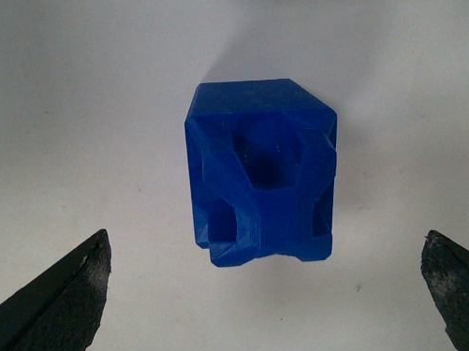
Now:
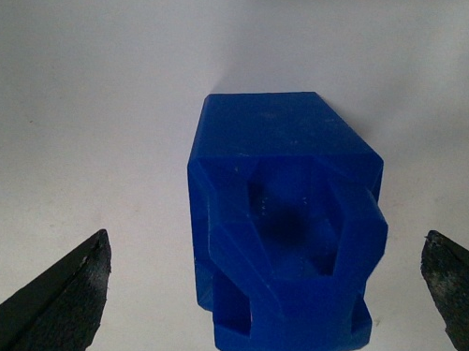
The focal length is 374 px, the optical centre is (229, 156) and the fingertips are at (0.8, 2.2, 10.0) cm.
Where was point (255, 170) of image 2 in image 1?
[237, 124]
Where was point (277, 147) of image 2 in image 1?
[254, 108]
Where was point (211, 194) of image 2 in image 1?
[203, 140]
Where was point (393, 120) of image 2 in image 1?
[357, 100]
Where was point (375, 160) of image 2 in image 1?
[330, 113]
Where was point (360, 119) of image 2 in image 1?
[329, 100]
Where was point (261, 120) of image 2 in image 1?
[243, 94]
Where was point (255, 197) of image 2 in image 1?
[238, 145]
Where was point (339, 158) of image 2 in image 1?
[302, 112]
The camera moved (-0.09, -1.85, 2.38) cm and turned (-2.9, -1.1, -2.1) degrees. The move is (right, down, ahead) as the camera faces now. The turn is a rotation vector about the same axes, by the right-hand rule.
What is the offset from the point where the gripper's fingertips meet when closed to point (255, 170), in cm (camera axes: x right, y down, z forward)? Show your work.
Same point in image 1: (237, 124)
Lens distortion: small
With the camera's turn undone = (237, 124) rotated by (2.9, 1.1, 2.1) degrees = (246, 105)
Shift in y = 105 - 170 = -65 px
Pixels from centre = 105 - 156 = -51 px
Depth = (focal length * move down - pixels from centre * move ahead) / shift = (374 * (-1.85) - (-51) * 2.38) / (-65) = (-691.9 - (-121.38)) / (-65) = -570.52 / (-65) = 8.8 cm
Right of the camera = (x - centre x) * depth / focal length = (255 - 229) * 8.8 / 374 = 0.6 cm
Down from the camera = (y - centre y) * depth / focal length = (170 - 156) * 8.8 / 374 = 0.3 cm
From the fingertips = (right, down, depth) - fingertips = (0.6, 0.3, 8.8) - (0.8, 2.2, 10.0) = (-0.2, -1.9, -1.2) cm
Between the fingers? no
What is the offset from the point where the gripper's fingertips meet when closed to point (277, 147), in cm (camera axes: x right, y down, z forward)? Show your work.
Same point in image 1: (254, 108)
Lens distortion: small
With the camera's turn undone = (254, 108) rotated by (2.9, 1.1, 2.1) degrees = (264, 90)
Shift in y = 90 - 147 = -57 px
Pixels from centre = 90 - 156 = -66 px
Depth = (focal length * move down - pixels from centre * move ahead) / shift = (374 * (-1.85) - (-66) * 2.38) / (-57) = (-691.9 - (-157.08)) / (-57) = -534.82 / (-57) = 9.4 cm
Right of the camera = (x - centre x) * depth / focal length = (277 - 229) * 9.4 / 374 = 1.2 cm
Down from the camera = (y - centre y) * depth / focal length = (147 - 156) * 9.4 / 374 = -0.2 cm
From the fingertips = (right, down, depth) - fingertips = (1.2, -0.2, 9.4) - (0.8, 2.2, 10.0) = (0.4, -2.4, -0.6) cm
Between the fingers? no
